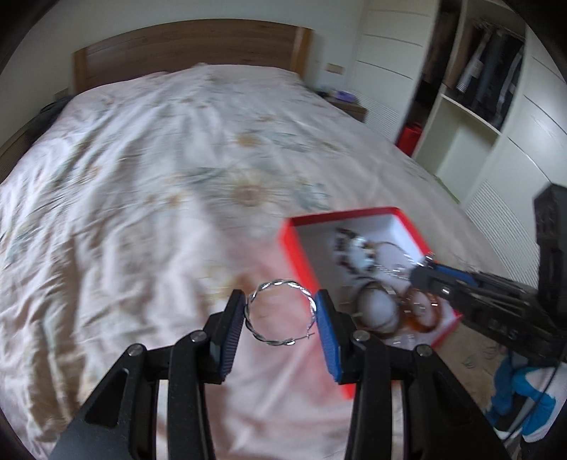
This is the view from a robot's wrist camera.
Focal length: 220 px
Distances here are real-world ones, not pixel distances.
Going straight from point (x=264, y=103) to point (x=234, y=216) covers 648 mm.
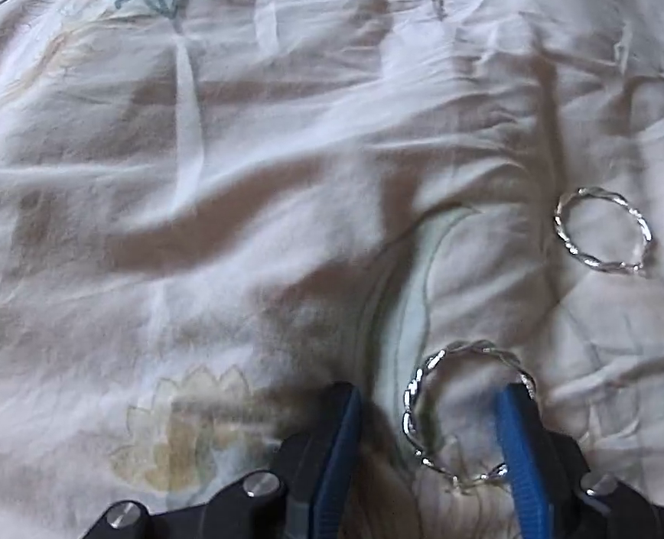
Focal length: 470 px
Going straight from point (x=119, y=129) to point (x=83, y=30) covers 74 mm.
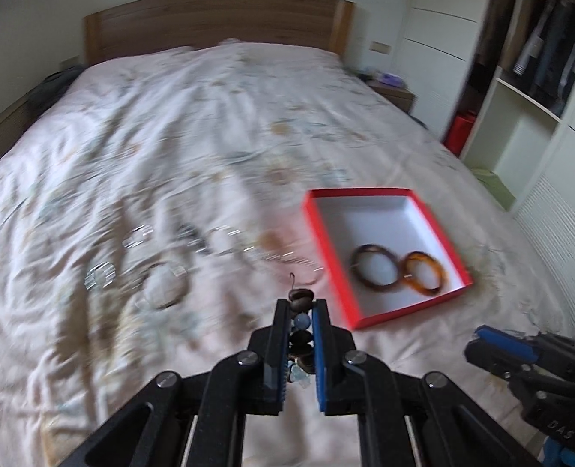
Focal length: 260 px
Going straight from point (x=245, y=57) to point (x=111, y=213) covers 1134 mm.
